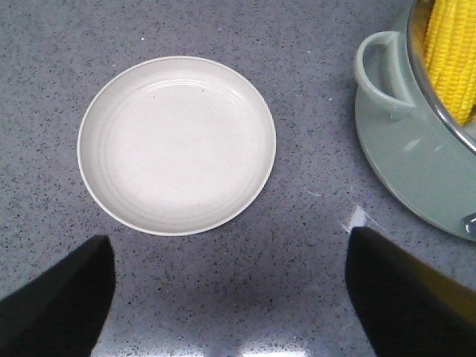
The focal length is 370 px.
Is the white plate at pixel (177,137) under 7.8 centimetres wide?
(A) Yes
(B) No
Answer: (B)
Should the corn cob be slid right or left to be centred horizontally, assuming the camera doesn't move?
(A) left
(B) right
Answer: (A)
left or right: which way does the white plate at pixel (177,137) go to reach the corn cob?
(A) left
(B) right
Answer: (B)
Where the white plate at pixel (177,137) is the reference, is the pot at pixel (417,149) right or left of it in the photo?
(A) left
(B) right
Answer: (B)
